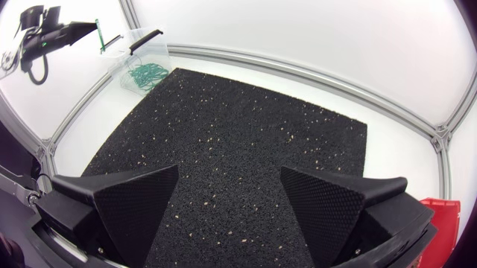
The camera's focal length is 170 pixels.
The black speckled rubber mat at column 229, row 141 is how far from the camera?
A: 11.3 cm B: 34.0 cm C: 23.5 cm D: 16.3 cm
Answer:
B
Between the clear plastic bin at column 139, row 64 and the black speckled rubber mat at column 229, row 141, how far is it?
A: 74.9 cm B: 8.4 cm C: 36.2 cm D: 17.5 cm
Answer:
C
